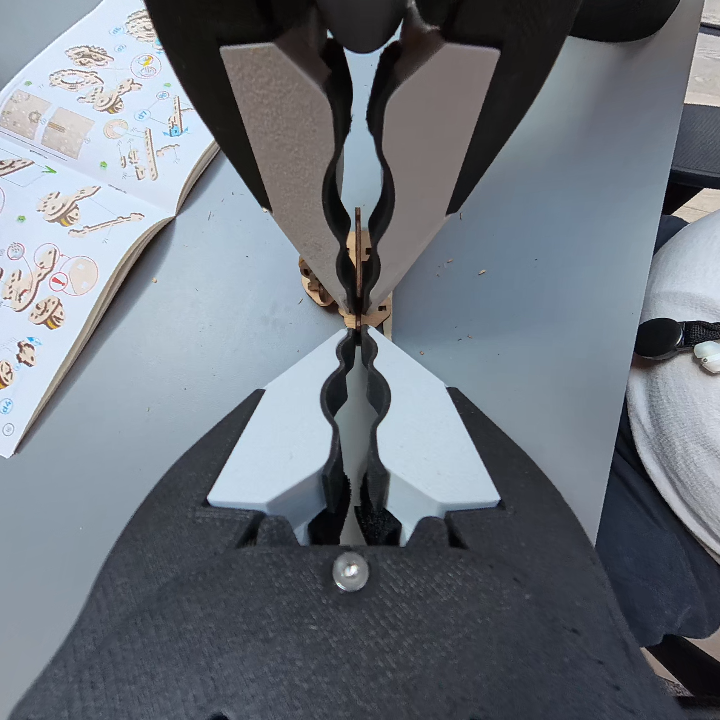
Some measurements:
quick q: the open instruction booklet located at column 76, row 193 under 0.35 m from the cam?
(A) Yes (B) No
A
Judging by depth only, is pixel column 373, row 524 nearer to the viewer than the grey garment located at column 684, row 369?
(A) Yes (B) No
A
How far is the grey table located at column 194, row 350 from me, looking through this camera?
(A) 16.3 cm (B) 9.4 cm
A
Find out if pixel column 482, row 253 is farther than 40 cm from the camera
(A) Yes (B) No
B
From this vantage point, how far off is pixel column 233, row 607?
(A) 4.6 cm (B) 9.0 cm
A
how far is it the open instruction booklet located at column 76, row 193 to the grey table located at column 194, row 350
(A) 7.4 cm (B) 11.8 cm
B
